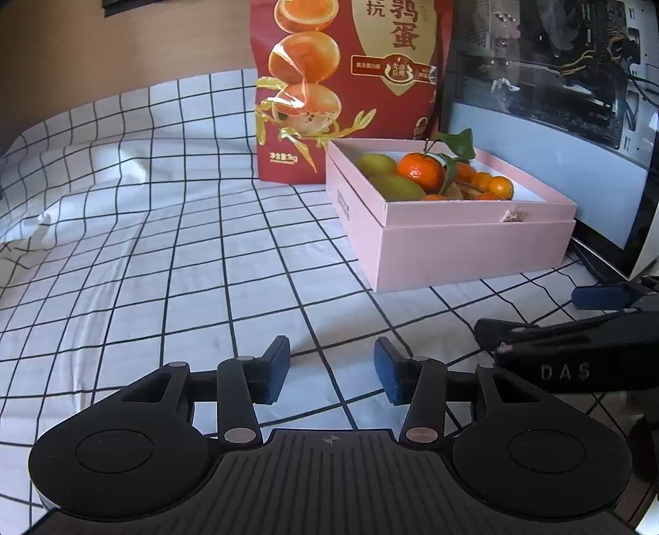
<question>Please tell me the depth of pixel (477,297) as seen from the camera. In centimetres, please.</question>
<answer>Roughly 21.1 cm.</answer>
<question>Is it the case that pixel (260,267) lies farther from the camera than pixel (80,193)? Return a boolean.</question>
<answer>False</answer>
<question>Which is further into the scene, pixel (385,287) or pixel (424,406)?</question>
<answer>Pixel (385,287).</answer>
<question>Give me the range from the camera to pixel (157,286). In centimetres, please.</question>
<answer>Roughly 21.8 cm.</answer>
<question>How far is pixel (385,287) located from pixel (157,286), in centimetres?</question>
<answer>Roughly 17.6 cm.</answer>
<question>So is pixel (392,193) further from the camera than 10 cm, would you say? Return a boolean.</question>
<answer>True</answer>
